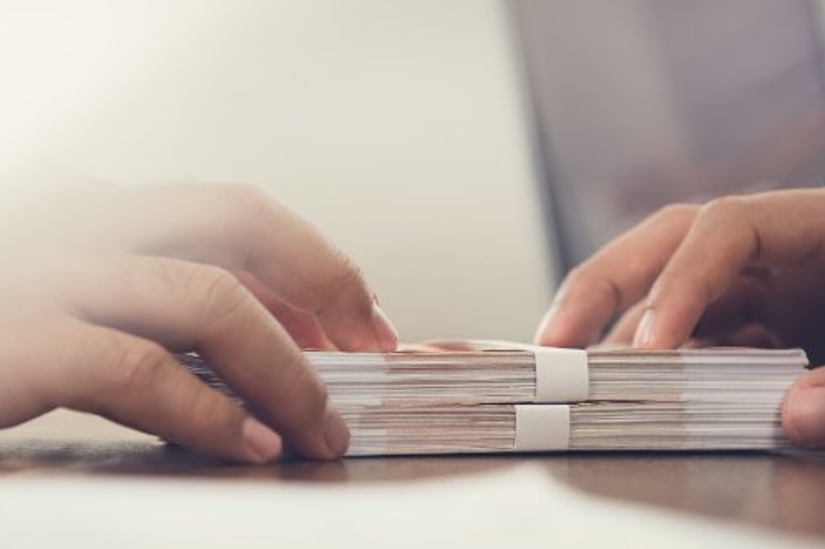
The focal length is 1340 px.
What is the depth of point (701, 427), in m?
0.346
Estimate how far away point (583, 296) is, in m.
0.421
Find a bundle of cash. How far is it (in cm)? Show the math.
Location: (555, 398)
Edge pixels: (181, 359), (779, 398)
Apparent size = √((779 − 181)² + (398 − 359)²) = 599 px
Physical size ≈ 14.8 cm
Distance from the camera = focal length × physical size ÷ apparent size = 1340 × 14.8 ÷ 599 = 33.1 cm
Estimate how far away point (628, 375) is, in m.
0.334
